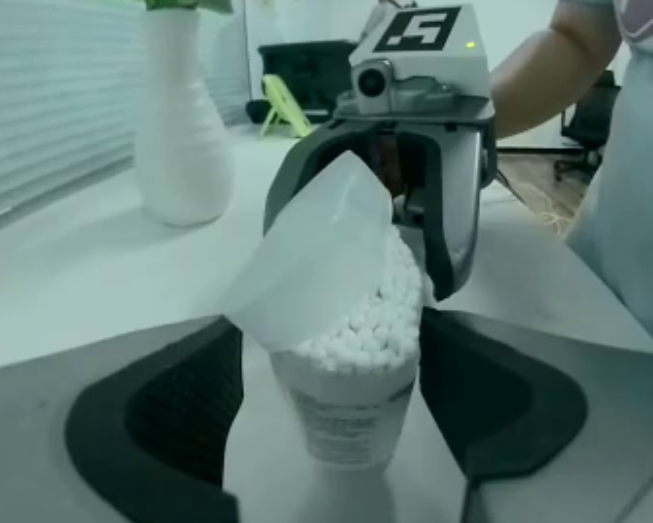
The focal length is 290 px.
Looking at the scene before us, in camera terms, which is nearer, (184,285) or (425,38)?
(425,38)

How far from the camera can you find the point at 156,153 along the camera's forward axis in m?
0.23

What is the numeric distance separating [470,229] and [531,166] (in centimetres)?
329.8

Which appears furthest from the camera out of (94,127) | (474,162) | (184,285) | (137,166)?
(94,127)

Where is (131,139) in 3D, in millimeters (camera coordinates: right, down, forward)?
(-375, -210, 464)

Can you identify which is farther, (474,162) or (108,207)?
(108,207)

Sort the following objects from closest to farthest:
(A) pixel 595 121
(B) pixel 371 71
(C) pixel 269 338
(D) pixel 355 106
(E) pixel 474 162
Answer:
1. (C) pixel 269 338
2. (E) pixel 474 162
3. (B) pixel 371 71
4. (D) pixel 355 106
5. (A) pixel 595 121

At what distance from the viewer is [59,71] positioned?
0.28 m

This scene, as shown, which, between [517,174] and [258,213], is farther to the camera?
[517,174]

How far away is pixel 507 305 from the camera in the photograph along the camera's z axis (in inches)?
7.03

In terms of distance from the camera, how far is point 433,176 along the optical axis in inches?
4.93

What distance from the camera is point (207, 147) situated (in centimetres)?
24.4

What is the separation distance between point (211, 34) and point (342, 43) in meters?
0.38

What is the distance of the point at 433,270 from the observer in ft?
0.36

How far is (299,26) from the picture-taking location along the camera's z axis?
136.2cm

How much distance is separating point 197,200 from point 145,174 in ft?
0.18

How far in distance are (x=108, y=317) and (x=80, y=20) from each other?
470 mm

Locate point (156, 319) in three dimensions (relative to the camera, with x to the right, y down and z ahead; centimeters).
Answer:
(-10.5, 4.1, 17.7)

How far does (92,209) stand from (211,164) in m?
0.19

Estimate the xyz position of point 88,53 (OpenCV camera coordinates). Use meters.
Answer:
(-0.391, -0.301, 0.313)

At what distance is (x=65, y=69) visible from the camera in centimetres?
28.8

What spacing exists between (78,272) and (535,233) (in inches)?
15.77

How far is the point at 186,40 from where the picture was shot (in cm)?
19.1
